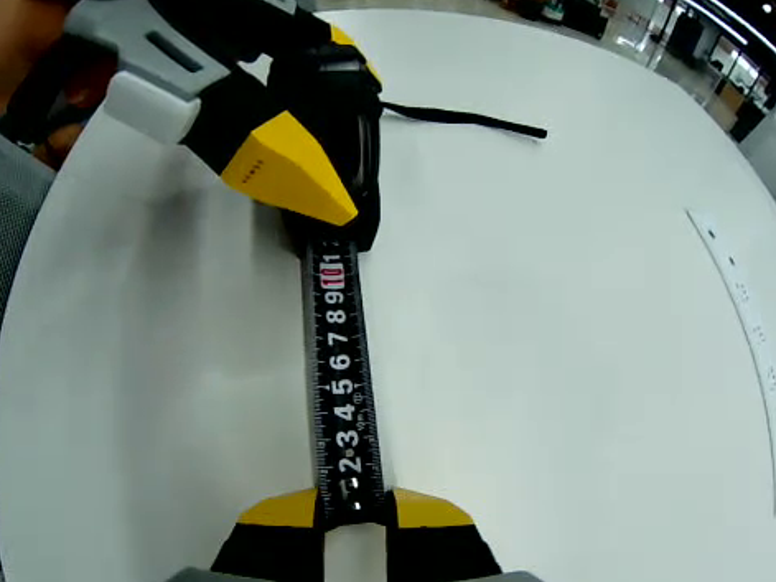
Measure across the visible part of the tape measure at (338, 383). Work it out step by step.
Real size ≈ 2.2 cm
Edge pixels: (311, 386), (370, 380)
Size in the image = √((370 - 311)² + (386 - 380)²) = 59 px
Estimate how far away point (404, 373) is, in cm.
14.3
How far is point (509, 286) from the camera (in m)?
0.160
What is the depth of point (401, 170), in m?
0.192
